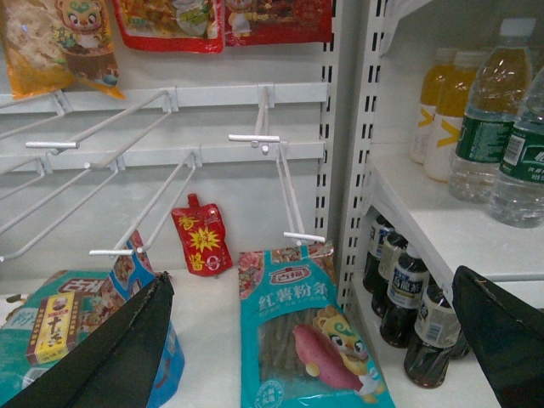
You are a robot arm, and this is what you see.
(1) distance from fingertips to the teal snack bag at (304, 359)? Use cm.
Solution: About 42.1 centimetres
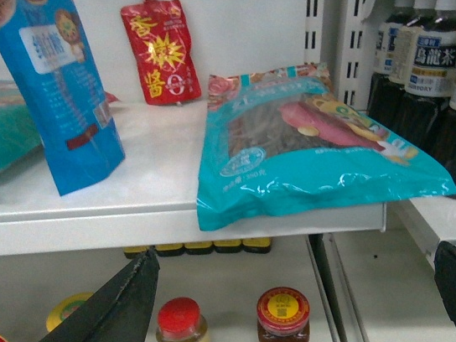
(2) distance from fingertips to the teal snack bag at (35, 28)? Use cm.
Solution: About 28.7 centimetres
